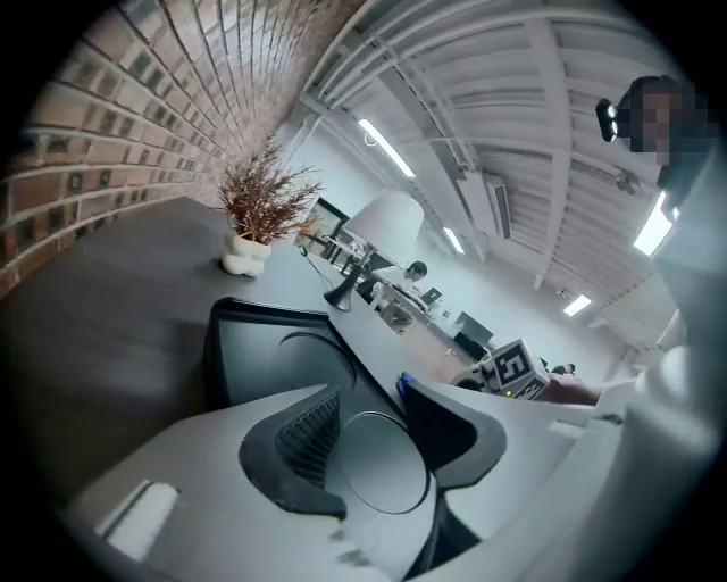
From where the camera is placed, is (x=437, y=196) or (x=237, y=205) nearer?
(x=237, y=205)

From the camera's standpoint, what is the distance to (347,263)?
135.33 inches

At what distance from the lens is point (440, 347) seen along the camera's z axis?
1.34 meters

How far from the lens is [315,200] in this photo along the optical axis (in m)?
2.98

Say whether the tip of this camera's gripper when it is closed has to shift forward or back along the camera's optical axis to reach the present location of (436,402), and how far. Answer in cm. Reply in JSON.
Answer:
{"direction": "back", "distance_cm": 3.9}

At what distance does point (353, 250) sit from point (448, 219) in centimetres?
235.2

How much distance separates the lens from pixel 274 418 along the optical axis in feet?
0.20

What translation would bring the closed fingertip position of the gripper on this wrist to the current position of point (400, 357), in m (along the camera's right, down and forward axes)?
(0.082, 0.129, 0.349)

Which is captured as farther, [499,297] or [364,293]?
[499,297]

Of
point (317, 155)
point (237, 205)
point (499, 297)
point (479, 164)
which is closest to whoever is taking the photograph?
point (237, 205)

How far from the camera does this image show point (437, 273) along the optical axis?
14.988 ft

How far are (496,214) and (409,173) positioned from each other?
154.7cm

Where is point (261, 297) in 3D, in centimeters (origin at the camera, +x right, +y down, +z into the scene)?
(-21.0, 0.9, 30.7)

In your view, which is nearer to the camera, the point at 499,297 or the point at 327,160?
the point at 327,160

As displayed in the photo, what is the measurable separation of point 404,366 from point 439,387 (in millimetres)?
369

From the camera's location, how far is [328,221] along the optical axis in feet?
11.30

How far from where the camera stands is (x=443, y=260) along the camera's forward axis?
458.4 centimetres

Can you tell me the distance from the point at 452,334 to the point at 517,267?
3.86 m

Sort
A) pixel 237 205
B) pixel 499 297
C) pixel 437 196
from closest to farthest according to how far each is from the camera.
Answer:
1. pixel 237 205
2. pixel 437 196
3. pixel 499 297

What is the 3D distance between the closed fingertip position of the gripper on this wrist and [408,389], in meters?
0.02

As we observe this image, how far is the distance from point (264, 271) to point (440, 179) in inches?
126.63

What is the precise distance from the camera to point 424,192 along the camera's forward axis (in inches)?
129.11

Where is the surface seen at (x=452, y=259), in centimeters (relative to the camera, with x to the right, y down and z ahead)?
(236.0, -91.9, 447.0)

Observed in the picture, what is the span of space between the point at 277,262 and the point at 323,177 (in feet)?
10.22

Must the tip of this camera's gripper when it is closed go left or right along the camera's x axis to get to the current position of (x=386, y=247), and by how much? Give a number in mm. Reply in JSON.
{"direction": "right", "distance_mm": 37}

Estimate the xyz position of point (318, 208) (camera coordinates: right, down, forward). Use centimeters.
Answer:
(-100.9, -171.6, 322.3)

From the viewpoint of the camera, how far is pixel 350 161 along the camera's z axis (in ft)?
9.23
